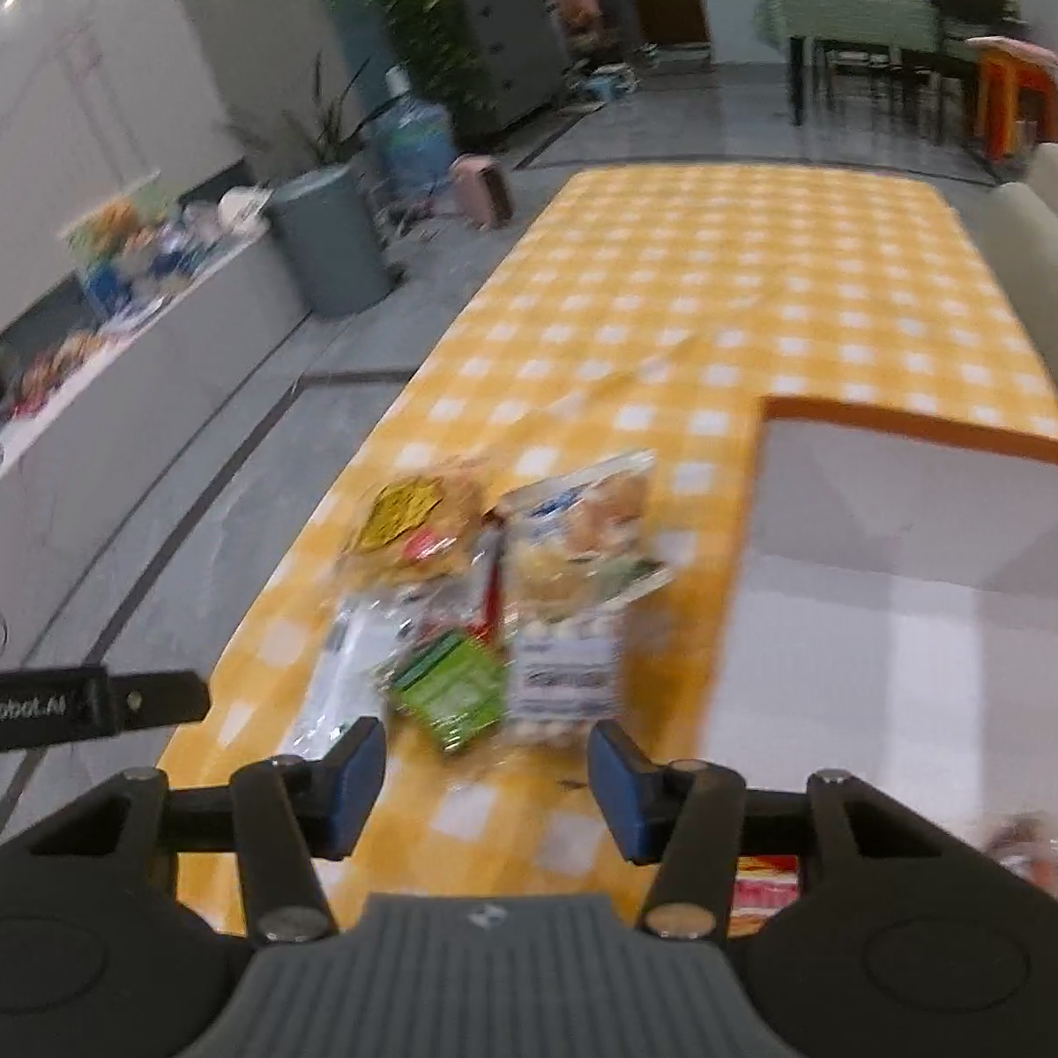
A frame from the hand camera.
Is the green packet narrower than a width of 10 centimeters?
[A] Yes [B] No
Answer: [A] Yes
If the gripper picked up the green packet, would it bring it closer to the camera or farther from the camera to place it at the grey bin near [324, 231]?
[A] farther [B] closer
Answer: [A] farther
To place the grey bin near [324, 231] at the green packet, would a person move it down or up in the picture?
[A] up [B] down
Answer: [B] down
